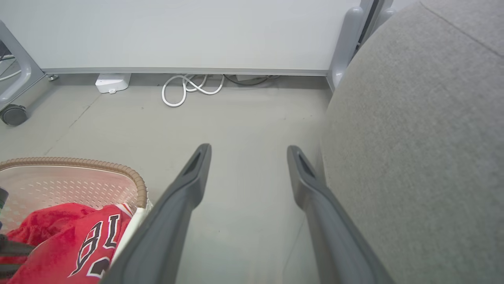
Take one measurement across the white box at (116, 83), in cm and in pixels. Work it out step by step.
Real size ~ 10.3 cm
Opposite edges: (95, 83), (128, 83)
Apparent size = 128 - 95 = 33 px
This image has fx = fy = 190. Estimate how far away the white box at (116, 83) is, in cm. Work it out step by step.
Distance from the camera = focal length * real size / apparent size = 190 * 10.3 / 33 = 59.3 cm
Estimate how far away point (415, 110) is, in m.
0.135
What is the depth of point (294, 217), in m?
0.373
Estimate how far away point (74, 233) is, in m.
0.252
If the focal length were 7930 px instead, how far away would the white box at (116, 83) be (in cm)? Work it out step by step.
Distance from the camera = focal length * real size / apparent size = 7930 * 10.3 / 33 = 2475.1 cm
